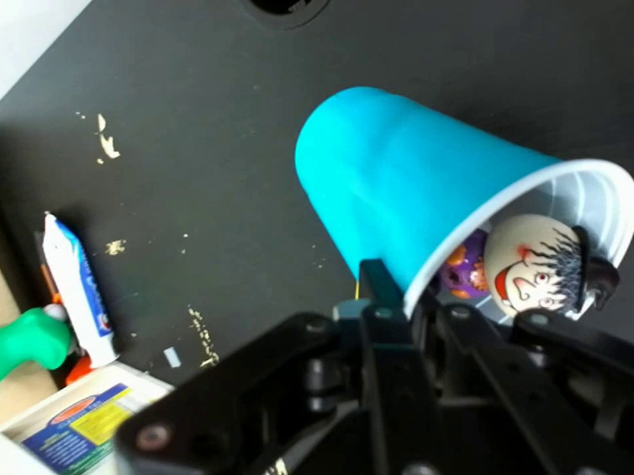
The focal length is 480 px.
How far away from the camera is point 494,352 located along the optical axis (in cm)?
10.4

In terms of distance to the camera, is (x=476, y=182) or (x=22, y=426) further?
(x=22, y=426)

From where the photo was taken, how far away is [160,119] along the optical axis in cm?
38.2

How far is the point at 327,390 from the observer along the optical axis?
124 millimetres

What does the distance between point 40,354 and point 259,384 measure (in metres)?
0.537

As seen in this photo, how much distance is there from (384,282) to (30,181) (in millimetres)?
511

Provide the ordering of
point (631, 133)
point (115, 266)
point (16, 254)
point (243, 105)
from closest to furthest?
point (631, 133) < point (243, 105) < point (115, 266) < point (16, 254)

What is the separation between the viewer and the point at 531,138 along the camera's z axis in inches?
9.73

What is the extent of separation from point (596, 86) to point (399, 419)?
8.21 inches

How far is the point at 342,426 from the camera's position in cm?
9.1

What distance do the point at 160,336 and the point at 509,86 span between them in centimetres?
40.1

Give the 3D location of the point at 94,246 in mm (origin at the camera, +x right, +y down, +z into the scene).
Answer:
(-233, 9, 500)

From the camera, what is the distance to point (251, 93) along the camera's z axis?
327 mm

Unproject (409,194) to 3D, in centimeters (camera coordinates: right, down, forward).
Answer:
(3.0, -1.4, 16.0)

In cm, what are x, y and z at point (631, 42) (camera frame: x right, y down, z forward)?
(13.5, -8.4, 21.5)

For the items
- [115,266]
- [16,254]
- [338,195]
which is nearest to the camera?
[338,195]

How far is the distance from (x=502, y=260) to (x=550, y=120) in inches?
3.99

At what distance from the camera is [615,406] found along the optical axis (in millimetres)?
105

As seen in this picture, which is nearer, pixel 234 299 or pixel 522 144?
pixel 522 144

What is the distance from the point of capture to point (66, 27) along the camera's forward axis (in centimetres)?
42.2

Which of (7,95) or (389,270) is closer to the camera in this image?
(389,270)

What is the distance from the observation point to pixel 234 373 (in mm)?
101

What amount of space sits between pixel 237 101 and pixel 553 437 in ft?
0.990
